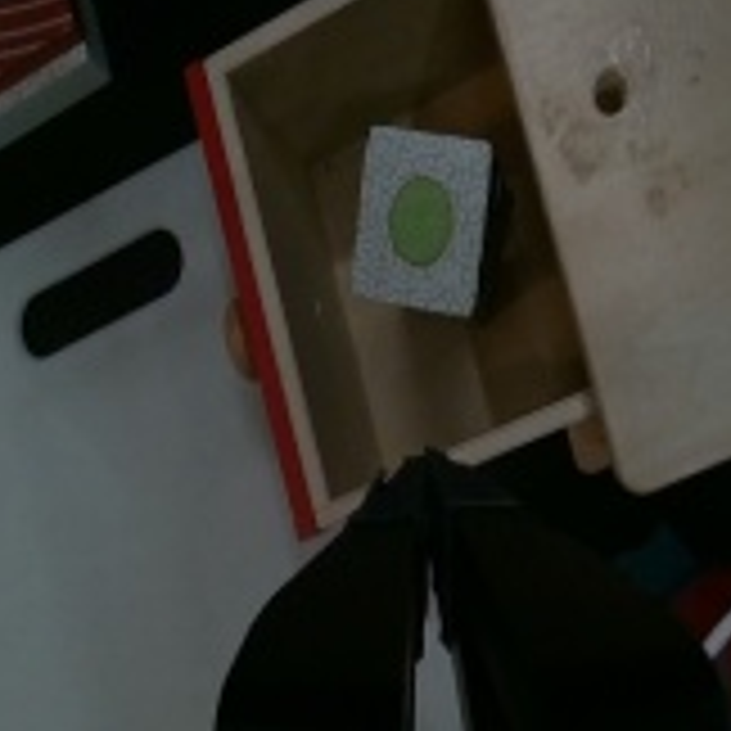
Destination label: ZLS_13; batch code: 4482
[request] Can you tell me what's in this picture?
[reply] A dark gripper reaches toward an open wooden drawer with a red front, which holds a small block with a speckled white top and a green oval in its centre.
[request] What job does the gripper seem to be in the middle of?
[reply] It seems to be either picking a small block out of an open drawer or having just put it there.
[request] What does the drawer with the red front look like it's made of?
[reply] It seems to be made of light-coloured wood.
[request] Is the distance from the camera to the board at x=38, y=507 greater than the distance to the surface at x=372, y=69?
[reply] yes
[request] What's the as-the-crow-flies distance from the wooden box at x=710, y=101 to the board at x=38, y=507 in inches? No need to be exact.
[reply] ~12 inches
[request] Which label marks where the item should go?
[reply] ZLS_13
